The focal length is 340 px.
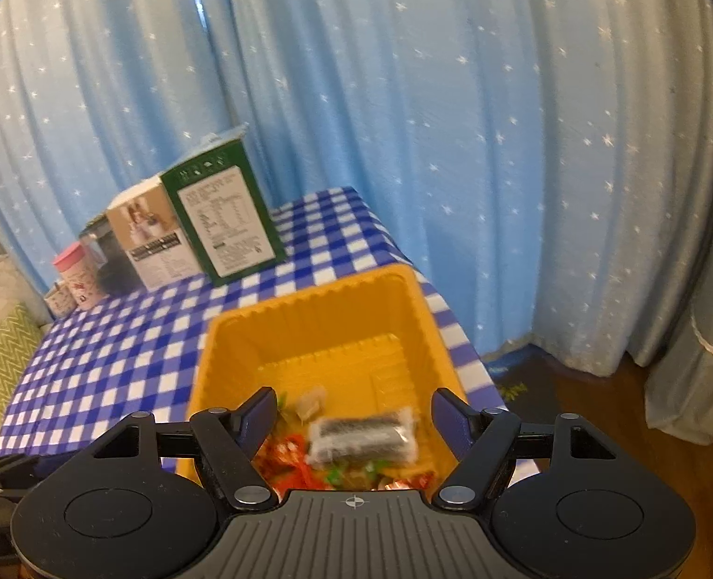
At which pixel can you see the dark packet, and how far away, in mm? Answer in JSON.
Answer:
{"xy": [362, 435], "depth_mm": 249}

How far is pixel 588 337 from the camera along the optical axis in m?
0.922

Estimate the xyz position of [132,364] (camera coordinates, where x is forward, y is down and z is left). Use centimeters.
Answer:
(41.8, 10.3, 32.0)

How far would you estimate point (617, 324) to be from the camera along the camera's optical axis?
2.773ft

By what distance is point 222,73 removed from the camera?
0.609 meters

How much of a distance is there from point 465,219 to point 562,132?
32.8 centimetres

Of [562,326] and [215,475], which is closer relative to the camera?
[215,475]

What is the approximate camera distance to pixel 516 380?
1075mm

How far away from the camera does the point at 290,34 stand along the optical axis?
56.3 cm

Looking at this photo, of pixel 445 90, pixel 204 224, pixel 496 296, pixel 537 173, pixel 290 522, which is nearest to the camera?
pixel 290 522

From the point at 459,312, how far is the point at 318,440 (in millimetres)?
816

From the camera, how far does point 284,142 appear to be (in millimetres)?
695

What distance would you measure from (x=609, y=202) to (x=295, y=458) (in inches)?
33.69

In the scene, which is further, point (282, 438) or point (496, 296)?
point (496, 296)

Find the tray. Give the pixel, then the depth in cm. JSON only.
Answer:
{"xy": [308, 305], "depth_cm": 34.2}

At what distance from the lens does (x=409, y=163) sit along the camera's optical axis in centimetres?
74.9

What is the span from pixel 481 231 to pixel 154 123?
2.874 ft

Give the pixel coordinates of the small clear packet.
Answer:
(310, 402)

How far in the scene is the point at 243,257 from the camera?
50.5 cm

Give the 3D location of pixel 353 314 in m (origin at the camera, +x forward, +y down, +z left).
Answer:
(0.348, 0.025, 0.003)
